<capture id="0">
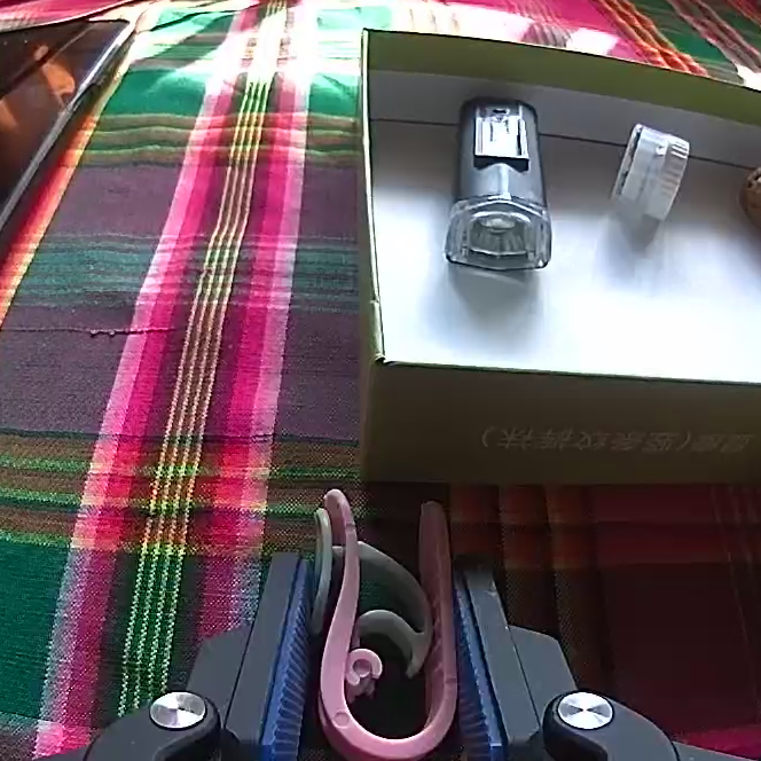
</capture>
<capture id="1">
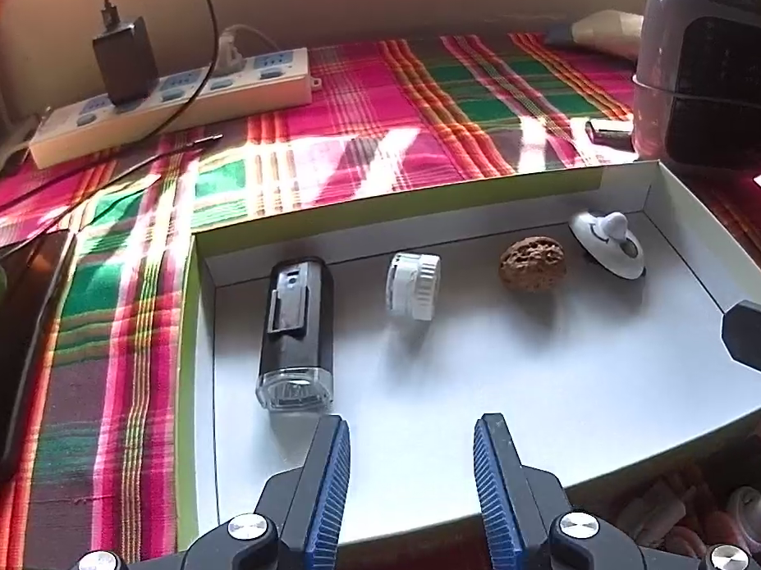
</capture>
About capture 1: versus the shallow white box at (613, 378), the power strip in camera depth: farther
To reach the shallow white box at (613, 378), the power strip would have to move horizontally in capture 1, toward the right.
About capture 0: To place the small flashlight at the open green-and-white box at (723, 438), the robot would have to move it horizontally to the right in the image.
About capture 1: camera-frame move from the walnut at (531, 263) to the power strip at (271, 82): 6 inches to the left, 6 inches up and 6 inches forward
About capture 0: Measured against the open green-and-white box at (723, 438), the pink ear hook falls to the left in the image.
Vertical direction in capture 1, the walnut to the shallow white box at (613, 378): down.
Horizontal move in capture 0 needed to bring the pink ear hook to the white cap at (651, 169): right.
